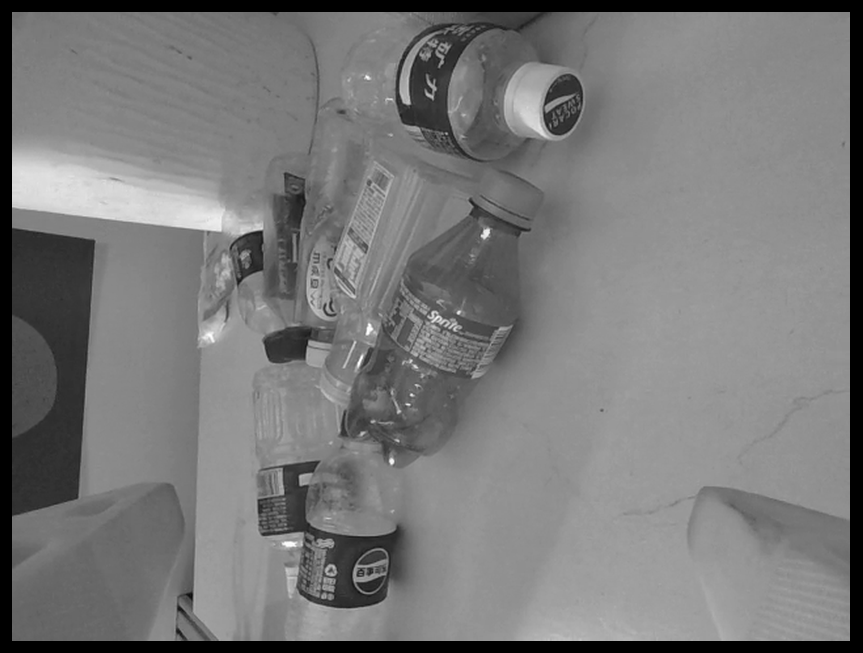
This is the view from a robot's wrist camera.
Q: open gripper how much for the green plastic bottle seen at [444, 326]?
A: about 5.6 centimetres
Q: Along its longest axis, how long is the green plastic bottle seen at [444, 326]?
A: about 15.2 centimetres
